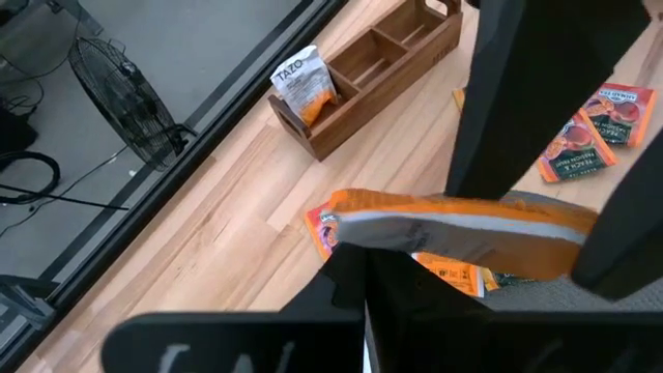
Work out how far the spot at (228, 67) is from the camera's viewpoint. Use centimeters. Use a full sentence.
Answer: The spot at (228, 67) has a depth from the camera of 180.4 cm.
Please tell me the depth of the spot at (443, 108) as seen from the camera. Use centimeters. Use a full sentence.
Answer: In this image, the depth of the spot at (443, 108) is roughly 39.9 cm.
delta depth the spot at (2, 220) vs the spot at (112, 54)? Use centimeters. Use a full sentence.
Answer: The camera's distance to the spot at (2, 220) is greater than its distance to the spot at (112, 54) by 48.5 cm.
